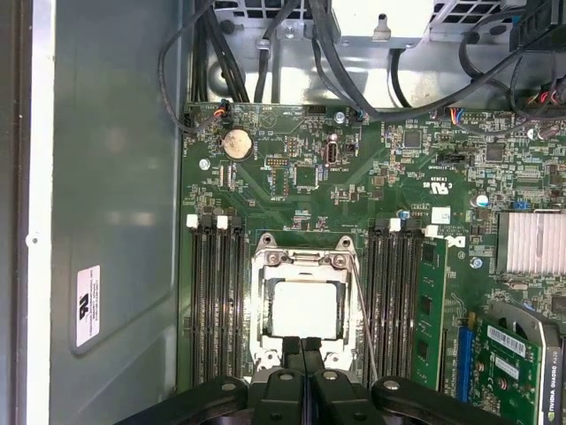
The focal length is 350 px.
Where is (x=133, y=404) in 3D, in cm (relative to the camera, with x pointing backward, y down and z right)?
(-19.6, 10.6, -8.3)

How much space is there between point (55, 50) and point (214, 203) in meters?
0.154

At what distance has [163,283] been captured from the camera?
0.751 feet

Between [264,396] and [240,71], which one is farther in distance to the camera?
[240,71]

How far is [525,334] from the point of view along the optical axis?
192 mm

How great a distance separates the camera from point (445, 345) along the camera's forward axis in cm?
24.9

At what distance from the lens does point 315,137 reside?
248 mm

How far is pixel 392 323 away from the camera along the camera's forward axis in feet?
0.818

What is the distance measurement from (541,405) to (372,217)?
0.137 m

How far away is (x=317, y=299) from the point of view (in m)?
0.242

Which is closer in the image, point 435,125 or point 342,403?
point 342,403

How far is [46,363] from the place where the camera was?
0.104 m

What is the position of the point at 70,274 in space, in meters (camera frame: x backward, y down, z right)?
(-0.130, 0.022, -0.079)

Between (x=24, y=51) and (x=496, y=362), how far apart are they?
27.0 cm

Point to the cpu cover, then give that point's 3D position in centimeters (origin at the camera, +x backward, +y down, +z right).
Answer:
(302, 260), at (-24.5, 3.1, 1.5)

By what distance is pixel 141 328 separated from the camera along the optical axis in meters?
0.197

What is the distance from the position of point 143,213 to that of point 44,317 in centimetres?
9.7

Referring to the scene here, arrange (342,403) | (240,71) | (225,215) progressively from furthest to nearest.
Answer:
(240,71), (225,215), (342,403)
